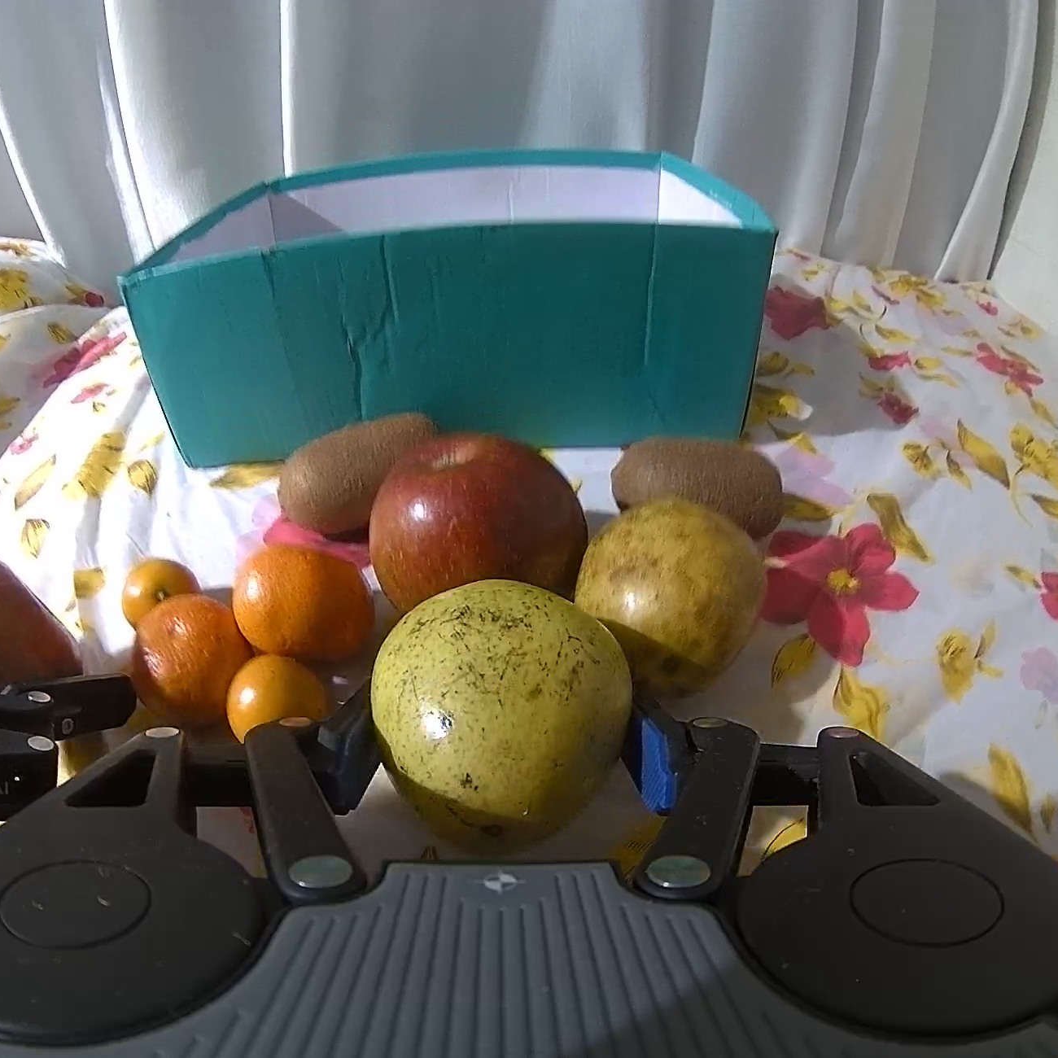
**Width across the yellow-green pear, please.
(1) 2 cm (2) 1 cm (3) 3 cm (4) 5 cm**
4

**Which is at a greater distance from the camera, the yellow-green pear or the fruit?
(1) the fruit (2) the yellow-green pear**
1

